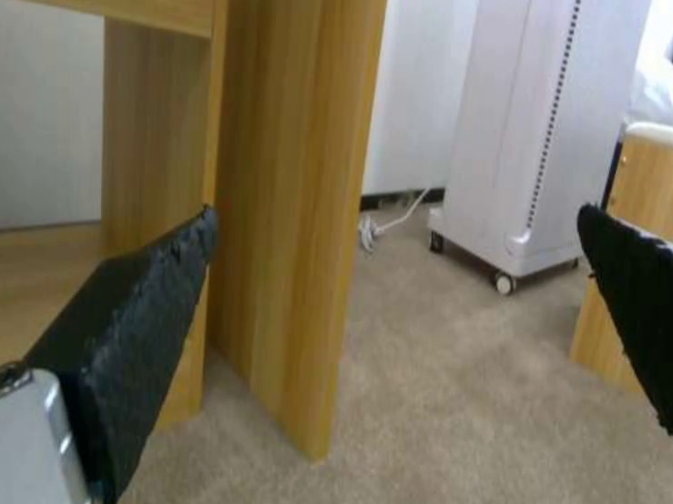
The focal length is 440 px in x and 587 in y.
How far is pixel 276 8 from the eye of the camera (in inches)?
23.21

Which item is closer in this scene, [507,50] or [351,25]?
[351,25]

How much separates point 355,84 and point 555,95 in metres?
0.774

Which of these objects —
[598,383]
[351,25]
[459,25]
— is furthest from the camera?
[459,25]

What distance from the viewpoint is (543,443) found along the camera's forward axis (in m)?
0.734

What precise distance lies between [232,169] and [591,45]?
0.952 metres

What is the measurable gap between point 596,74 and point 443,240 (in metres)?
0.565

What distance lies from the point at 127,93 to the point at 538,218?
0.996 m

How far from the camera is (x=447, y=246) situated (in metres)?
1.472

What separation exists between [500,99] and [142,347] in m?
1.231

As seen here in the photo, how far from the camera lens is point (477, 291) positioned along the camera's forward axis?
1218 millimetres

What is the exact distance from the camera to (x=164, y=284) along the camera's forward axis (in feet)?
0.283

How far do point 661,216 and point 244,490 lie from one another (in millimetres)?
847

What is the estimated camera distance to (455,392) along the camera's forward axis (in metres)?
0.816

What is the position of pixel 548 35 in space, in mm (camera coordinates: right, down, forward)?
(525, -402, 1036)

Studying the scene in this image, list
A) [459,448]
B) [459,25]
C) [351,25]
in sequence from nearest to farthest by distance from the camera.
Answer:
[351,25], [459,448], [459,25]

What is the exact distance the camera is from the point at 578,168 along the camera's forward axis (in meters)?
1.238

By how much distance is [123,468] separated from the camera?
7.6cm

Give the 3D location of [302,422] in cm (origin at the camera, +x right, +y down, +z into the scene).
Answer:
(-4.5, 17.7, 62.4)

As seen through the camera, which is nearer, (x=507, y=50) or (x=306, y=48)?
(x=306, y=48)

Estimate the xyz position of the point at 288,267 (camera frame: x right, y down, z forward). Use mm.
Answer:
(-65, 15, 621)

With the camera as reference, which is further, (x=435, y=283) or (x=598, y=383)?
(x=435, y=283)

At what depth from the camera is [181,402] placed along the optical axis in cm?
63.8
